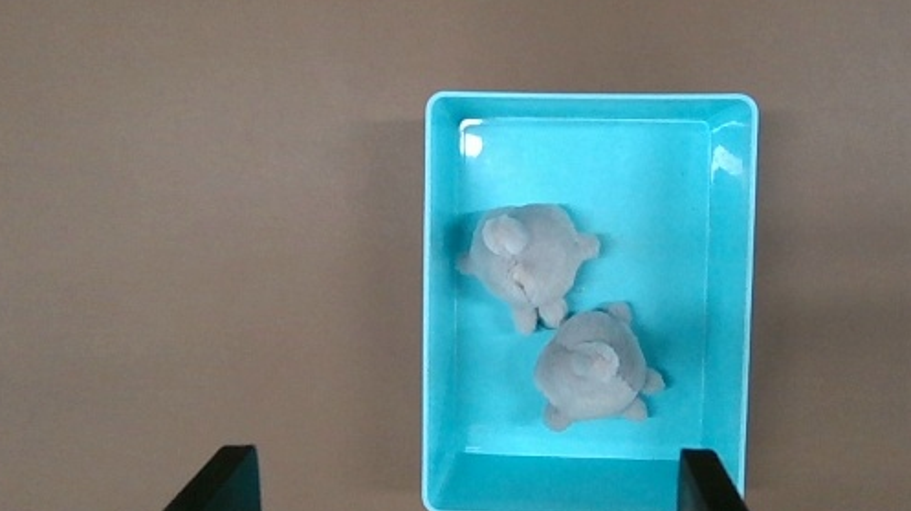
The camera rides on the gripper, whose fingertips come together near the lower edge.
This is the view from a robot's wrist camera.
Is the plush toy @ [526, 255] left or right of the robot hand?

right

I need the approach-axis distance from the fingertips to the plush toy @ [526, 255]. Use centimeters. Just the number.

39

